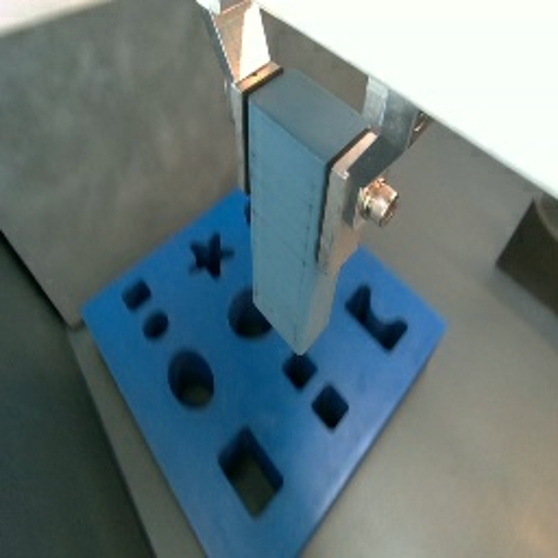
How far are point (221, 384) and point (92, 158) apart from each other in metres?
0.223

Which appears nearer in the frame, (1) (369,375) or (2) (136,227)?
(1) (369,375)

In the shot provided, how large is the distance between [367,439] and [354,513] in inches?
2.19

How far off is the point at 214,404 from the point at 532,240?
0.341 m

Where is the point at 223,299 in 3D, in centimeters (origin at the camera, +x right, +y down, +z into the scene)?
(-4.3, 1.2, 30.2)

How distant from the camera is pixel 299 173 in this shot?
0.119m

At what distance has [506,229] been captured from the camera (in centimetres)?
41.8

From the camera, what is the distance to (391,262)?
15.39 inches

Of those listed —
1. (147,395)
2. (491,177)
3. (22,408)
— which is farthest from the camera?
(491,177)

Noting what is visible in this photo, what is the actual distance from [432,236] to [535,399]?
16.6 centimetres

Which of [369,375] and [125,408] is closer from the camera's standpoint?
[369,375]

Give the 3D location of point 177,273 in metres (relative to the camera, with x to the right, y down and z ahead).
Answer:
(-0.088, -0.005, 0.316)

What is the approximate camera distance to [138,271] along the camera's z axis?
31.7 centimetres

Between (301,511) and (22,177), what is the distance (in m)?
0.327

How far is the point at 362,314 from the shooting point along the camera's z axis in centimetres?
32.9

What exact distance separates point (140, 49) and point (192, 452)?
312mm

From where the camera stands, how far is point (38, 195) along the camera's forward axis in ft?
1.055

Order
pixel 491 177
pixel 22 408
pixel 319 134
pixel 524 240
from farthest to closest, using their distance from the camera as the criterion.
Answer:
pixel 491 177
pixel 524 240
pixel 22 408
pixel 319 134

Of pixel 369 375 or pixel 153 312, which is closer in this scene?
pixel 369 375

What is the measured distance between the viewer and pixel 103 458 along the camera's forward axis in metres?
0.269

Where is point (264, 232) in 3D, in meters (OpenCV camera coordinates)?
(-0.003, -0.016, 0.153)

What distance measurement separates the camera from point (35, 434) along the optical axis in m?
0.218

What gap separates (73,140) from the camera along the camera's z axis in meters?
0.333
